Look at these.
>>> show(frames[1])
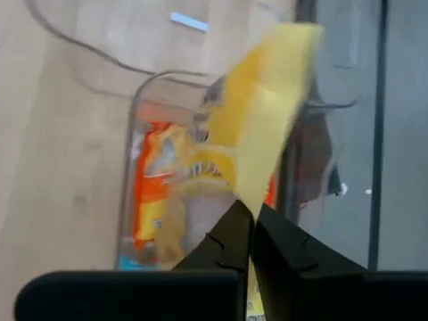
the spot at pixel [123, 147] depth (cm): 27.5
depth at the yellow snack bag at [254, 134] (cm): 9.9
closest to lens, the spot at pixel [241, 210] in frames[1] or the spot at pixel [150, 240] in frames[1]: spot at pixel [241, 210] in frames[1]
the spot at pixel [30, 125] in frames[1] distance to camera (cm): 25.0
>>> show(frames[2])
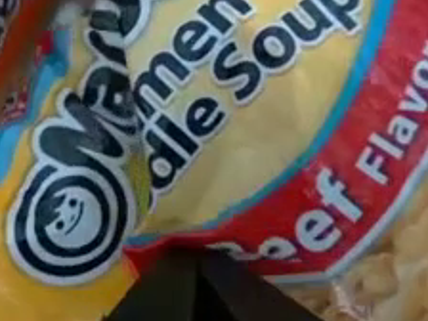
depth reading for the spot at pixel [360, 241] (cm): 10.5
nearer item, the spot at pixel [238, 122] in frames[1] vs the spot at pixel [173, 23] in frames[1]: spot at pixel [238, 122] in frames[1]
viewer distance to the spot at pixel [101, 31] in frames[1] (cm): 27.9
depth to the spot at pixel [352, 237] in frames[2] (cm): 10.4
